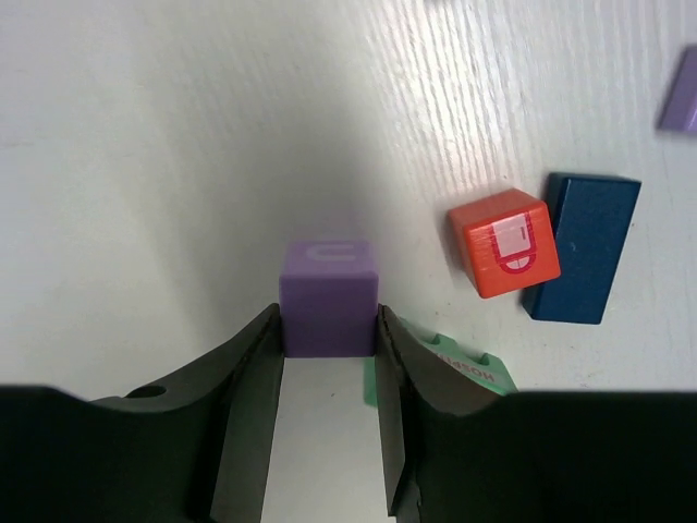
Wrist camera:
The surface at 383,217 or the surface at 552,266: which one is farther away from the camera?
the surface at 383,217
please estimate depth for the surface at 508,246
around 150 mm
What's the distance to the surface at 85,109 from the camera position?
around 167 mm
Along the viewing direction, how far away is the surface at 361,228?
around 180 mm
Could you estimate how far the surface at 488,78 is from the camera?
around 159 mm
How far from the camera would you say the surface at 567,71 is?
around 157 mm
